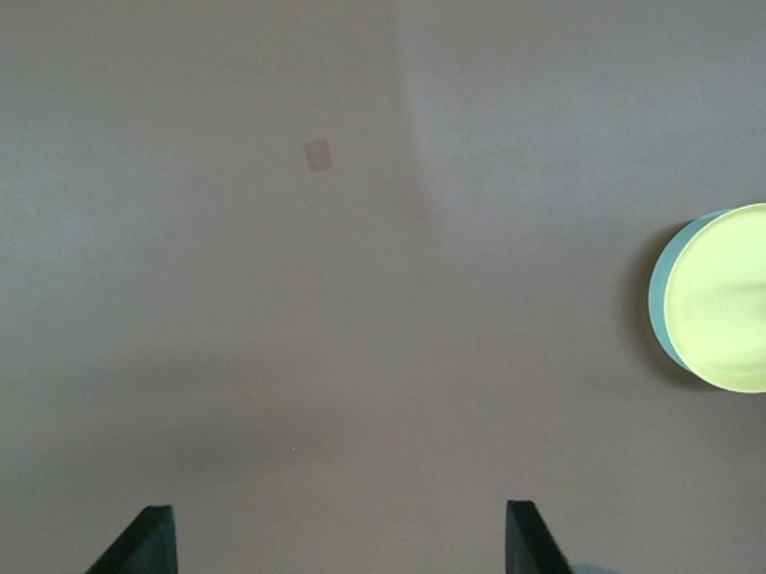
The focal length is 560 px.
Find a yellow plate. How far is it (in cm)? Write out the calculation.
Pixel: (750, 289)
Endpoints: (750, 205), (750, 391)
Size in pixels = 391 - 205 = 186 px
Actual size ~ 18.9 cm
Distance = focal length * actual size / size in pixels = 560 * 18.9 / 186 = 56.9 cm
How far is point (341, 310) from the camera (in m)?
0.576
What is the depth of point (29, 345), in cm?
57.6
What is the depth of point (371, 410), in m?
0.588
